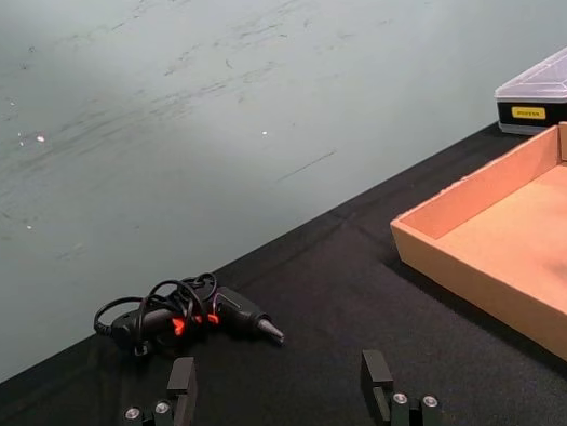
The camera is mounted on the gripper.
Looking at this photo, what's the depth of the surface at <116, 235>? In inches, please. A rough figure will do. In this image, the depth of the surface at <116, 235> is roughly 27 in.
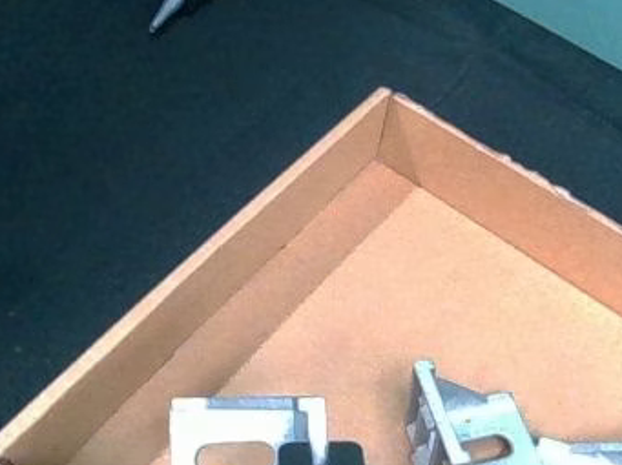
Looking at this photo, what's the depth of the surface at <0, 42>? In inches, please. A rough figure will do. In this image, the depth of the surface at <0, 42> is roughly 14 in.
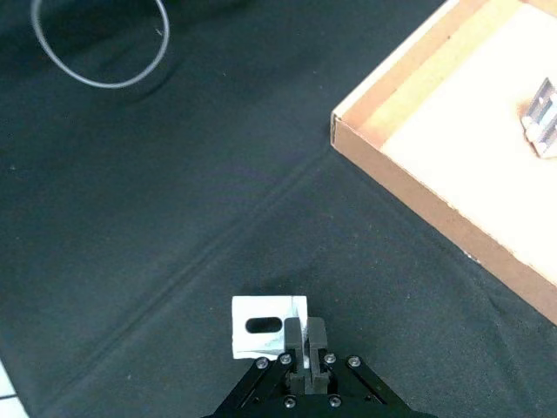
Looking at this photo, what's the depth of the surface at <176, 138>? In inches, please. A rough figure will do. In this image, the depth of the surface at <176, 138> is roughly 10 in.
